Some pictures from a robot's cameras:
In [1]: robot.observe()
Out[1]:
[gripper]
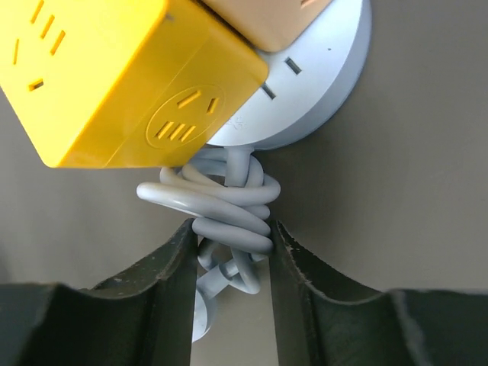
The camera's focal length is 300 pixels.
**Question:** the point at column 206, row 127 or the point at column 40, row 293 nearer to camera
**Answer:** the point at column 40, row 293

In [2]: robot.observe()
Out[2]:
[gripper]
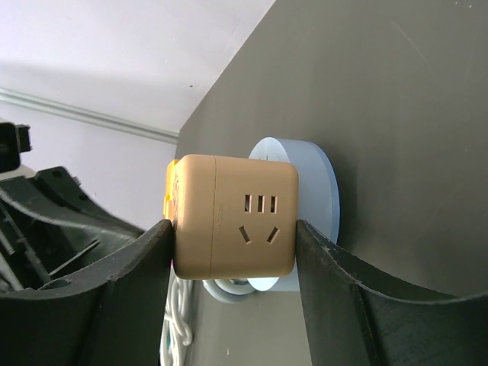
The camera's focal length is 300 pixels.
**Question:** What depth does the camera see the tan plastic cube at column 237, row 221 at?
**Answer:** 13.0 cm

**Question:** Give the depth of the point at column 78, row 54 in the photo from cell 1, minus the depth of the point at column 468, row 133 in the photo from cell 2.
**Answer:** -4.1 cm

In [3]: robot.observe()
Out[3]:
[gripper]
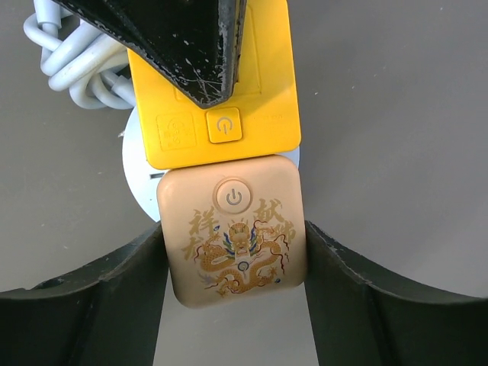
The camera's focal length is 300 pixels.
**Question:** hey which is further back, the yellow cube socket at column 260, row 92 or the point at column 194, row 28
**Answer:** the yellow cube socket at column 260, row 92

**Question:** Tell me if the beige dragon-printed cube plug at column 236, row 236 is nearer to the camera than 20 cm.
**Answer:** yes

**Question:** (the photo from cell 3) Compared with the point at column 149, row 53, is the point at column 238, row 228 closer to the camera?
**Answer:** no

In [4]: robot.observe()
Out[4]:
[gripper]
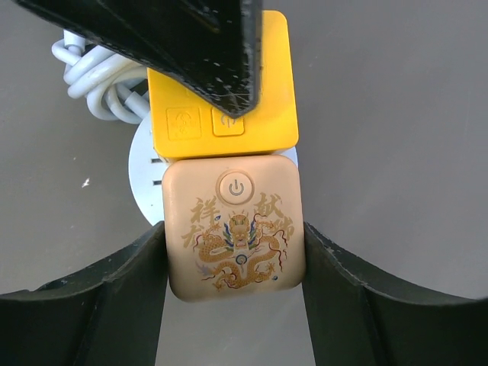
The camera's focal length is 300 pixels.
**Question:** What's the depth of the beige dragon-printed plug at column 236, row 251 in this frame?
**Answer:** 11.9 cm

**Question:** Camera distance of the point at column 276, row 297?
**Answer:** 20.9 cm

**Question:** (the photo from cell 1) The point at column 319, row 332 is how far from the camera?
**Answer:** 5.5 cm

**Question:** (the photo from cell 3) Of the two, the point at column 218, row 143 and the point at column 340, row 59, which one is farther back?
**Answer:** the point at column 340, row 59

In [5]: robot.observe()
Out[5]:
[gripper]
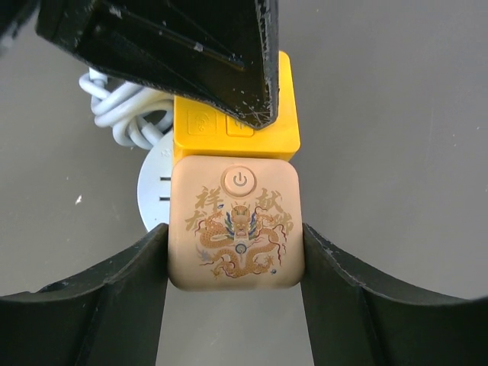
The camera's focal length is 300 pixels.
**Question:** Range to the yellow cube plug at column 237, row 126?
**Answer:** 13.7 cm

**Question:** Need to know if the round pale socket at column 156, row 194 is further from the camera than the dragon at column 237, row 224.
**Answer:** yes

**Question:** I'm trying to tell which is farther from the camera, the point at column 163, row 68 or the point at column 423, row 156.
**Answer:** the point at column 423, row 156

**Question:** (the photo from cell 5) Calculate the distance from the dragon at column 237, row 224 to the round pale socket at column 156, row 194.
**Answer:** 9.4 cm

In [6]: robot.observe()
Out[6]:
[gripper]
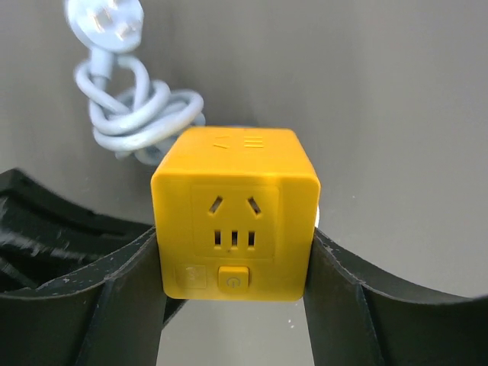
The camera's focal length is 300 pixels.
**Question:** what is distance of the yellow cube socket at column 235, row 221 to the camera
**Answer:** 11.0 cm

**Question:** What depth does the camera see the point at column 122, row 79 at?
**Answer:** 21.9 cm

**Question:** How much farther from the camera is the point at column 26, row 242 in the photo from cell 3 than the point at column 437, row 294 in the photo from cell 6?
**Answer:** 11.8 cm

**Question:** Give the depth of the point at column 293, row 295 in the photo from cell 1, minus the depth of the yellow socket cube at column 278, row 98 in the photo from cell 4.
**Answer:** -4.6 cm

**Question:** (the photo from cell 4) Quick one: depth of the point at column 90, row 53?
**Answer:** 15.2 cm

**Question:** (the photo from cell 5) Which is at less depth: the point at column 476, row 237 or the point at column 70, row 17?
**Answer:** the point at column 70, row 17

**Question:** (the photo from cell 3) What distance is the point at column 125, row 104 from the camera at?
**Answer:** 17.5 cm

